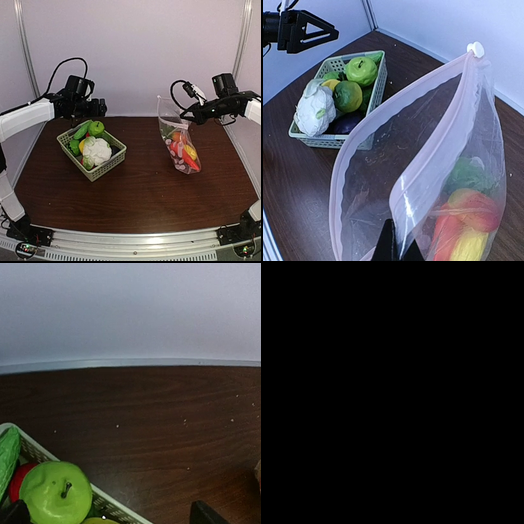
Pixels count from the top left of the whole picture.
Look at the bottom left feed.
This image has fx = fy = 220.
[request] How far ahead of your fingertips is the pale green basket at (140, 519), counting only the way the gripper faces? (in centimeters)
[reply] 9 centimeters
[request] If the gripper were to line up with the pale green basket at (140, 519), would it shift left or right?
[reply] Right
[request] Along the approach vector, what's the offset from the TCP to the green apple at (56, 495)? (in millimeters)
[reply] 70 millimeters
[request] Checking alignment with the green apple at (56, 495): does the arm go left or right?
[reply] Left
